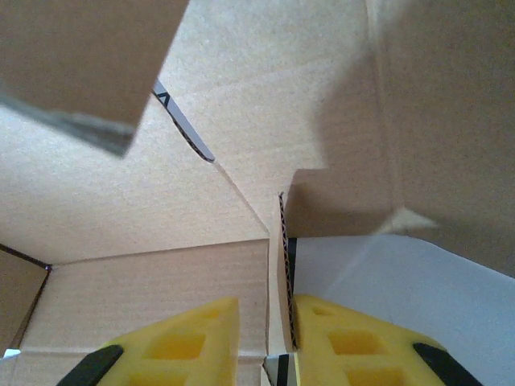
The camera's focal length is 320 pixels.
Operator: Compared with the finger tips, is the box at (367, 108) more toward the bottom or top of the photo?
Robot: top
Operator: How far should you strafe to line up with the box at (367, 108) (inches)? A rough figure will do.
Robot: 1in right
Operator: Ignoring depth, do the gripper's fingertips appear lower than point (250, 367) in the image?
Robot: no
